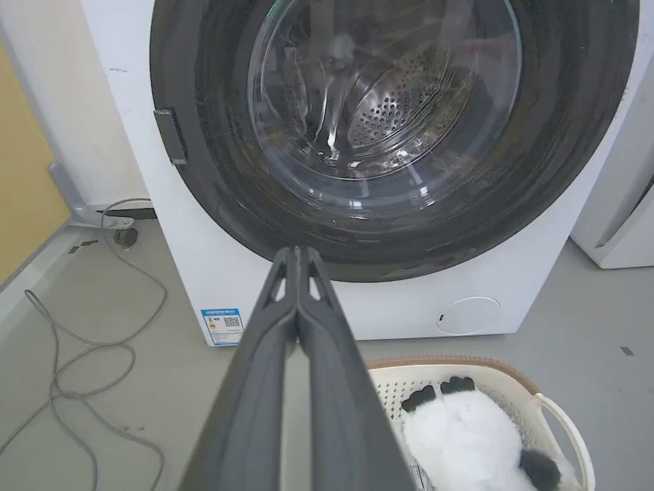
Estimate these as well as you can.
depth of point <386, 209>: 18.8 in
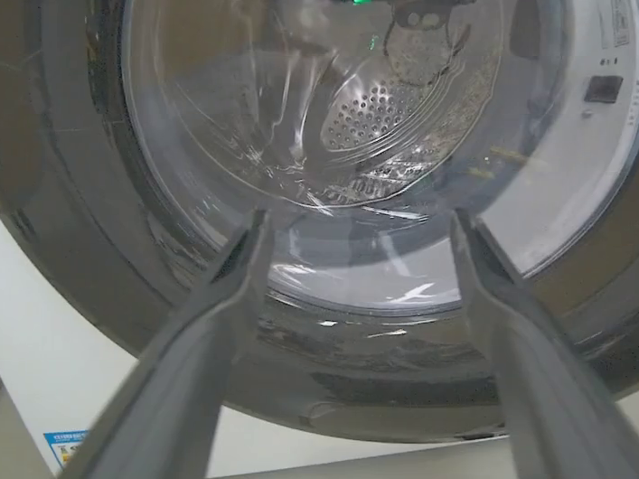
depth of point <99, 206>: 12.4 in
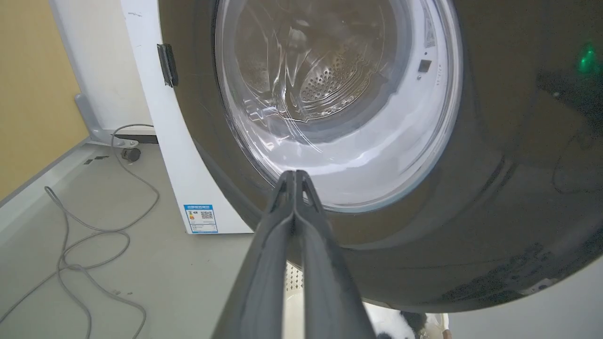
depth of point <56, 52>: 29.2 in
